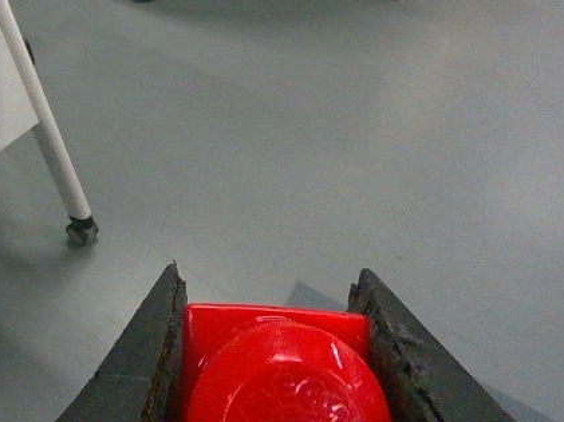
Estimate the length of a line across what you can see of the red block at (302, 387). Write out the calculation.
Physical span ≈ 2.7 cm
Edges: (182, 387), (379, 387)
Span in pixels = 379 - 182 = 197 px
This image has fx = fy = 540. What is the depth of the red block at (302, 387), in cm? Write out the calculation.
Depth = focal length * physical span / span in pixels = 540 * 2.7 / 197 = 7.4 cm
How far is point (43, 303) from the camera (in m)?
1.12
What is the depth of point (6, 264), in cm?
118.1
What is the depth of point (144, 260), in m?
1.21
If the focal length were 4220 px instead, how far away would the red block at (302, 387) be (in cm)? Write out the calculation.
Depth = focal length * physical span / span in pixels = 4220 * 2.7 / 197 = 57.8 cm
